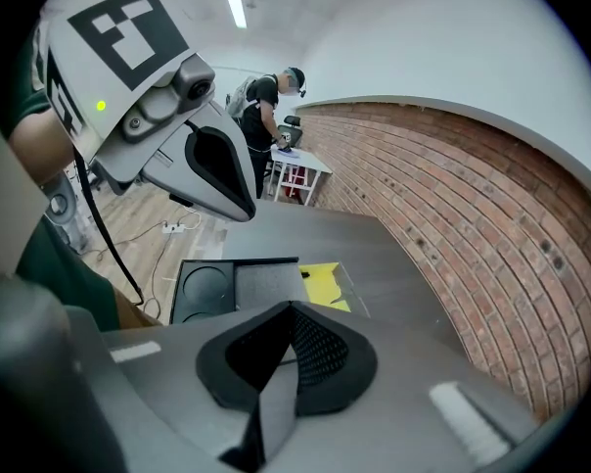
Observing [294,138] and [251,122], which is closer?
[251,122]

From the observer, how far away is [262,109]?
3.099 feet

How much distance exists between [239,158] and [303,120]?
289.4 centimetres

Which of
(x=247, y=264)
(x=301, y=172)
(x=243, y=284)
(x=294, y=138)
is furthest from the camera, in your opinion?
(x=294, y=138)

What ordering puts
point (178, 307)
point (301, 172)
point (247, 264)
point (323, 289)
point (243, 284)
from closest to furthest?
1. point (178, 307)
2. point (243, 284)
3. point (247, 264)
4. point (323, 289)
5. point (301, 172)

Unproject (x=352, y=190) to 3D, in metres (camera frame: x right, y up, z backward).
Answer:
(0.429, 0.343, -1.042)

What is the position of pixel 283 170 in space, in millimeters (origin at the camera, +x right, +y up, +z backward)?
(-109, 583, -1249)

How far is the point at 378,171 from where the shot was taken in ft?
2.663

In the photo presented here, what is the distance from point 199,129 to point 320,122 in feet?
6.779

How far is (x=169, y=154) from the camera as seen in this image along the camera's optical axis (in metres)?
0.075

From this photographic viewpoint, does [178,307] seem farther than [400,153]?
No

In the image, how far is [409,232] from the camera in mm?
619

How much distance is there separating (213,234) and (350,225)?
120.7 cm

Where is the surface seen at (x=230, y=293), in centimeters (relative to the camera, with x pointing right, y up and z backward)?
(-11.2, -9.9, -23.8)

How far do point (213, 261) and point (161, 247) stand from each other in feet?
4.023

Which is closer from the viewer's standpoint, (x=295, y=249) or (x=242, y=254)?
(x=242, y=254)

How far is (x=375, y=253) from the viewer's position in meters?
0.558

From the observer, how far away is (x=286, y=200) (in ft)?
7.015

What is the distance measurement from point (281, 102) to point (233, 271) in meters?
4.033

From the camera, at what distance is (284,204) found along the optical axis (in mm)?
640

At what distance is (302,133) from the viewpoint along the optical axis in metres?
2.224

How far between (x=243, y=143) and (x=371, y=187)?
37.15 inches

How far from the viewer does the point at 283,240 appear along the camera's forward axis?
476 millimetres
